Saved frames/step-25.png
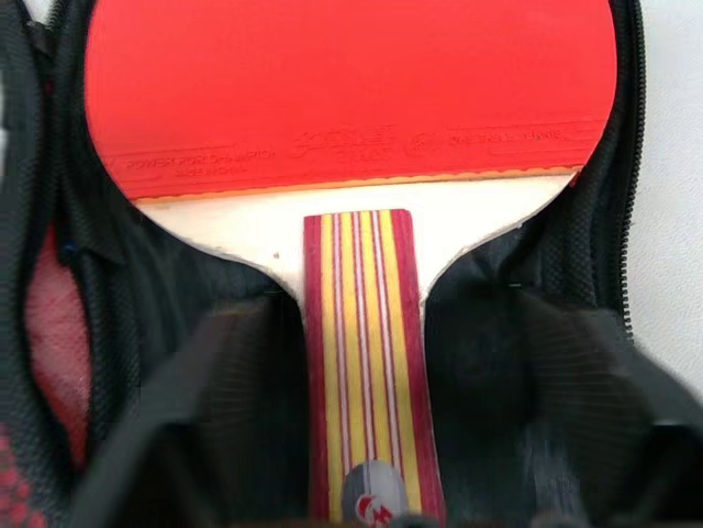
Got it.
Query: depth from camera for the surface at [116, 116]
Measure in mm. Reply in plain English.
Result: About 116 millimetres from the camera.
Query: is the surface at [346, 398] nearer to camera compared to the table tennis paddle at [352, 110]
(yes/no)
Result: yes
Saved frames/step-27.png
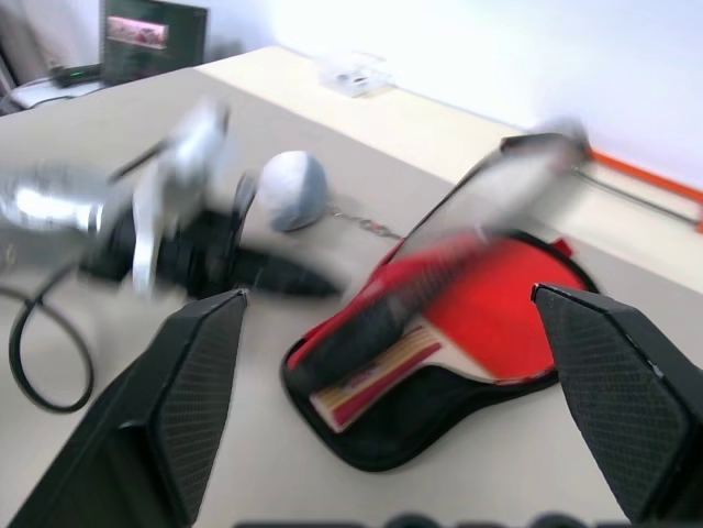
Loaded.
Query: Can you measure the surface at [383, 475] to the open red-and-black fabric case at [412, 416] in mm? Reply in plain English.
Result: Roughly 40 millimetres in a straight line.
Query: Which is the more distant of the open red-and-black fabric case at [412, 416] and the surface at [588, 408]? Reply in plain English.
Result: The open red-and-black fabric case at [412, 416] lies farther out.
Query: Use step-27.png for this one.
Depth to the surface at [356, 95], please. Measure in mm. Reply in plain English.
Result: Maybe 691 millimetres.
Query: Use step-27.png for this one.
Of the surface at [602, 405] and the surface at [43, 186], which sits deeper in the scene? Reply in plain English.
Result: The surface at [43, 186], it's more distant.
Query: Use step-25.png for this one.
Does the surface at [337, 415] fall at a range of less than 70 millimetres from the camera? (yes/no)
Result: no
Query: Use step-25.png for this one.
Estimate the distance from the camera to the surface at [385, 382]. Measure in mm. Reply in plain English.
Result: The surface at [385, 382] sits about 92 millimetres away.
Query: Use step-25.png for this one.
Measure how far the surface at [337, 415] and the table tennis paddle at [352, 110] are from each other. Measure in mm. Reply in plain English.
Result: About 77 millimetres, straight-line.
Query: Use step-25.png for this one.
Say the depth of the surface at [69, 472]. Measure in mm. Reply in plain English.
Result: Depth: 102 millimetres.
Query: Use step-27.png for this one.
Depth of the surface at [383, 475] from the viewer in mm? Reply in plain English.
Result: About 264 millimetres.
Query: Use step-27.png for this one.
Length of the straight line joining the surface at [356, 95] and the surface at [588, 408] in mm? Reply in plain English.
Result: Close to 678 millimetres.
